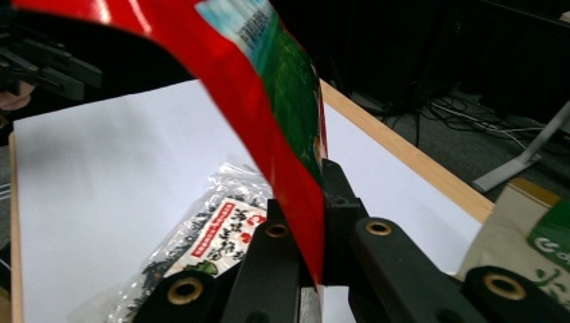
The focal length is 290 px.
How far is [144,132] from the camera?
1.583 ft

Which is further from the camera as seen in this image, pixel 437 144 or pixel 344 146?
pixel 437 144

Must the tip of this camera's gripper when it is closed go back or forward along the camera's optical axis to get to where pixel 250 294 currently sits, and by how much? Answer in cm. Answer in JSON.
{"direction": "back", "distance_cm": 6.0}

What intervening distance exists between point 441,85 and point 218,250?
6.390ft

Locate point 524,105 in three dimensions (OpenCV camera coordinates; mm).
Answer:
(1450, -336, 1749)

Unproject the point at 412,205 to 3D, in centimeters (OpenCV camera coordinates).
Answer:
(18.0, 6.2, 41.1)

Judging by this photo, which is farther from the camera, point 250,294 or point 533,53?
point 533,53

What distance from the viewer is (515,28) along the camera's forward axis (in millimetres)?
1614

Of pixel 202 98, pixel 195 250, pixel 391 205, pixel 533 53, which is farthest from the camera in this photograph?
pixel 533 53

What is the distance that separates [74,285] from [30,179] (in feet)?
0.63

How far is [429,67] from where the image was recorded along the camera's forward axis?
1.55 m

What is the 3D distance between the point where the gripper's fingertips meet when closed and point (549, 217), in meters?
0.21

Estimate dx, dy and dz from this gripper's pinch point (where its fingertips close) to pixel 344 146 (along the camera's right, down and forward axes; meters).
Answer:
(0.093, -0.033, 0.382)

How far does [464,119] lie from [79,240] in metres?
2.02

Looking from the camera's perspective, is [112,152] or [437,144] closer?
[112,152]

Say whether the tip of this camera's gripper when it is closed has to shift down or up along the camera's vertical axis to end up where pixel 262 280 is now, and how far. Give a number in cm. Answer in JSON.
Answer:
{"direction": "down", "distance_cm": 1.6}

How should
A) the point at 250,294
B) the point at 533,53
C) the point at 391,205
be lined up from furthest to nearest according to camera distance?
1. the point at 533,53
2. the point at 391,205
3. the point at 250,294

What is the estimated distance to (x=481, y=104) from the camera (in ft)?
6.35

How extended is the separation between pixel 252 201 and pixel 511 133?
1.93 metres

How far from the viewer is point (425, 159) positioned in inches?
19.78

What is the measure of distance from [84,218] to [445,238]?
45.8 cm

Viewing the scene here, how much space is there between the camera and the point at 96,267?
0.32m

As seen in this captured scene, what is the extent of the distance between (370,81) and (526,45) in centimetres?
86.0

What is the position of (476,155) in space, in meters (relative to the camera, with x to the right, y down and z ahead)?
(1.029, -0.032, 1.556)

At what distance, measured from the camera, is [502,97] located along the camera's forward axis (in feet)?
5.96

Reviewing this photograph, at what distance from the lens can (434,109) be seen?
1.85 m

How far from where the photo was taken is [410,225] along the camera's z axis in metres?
0.39
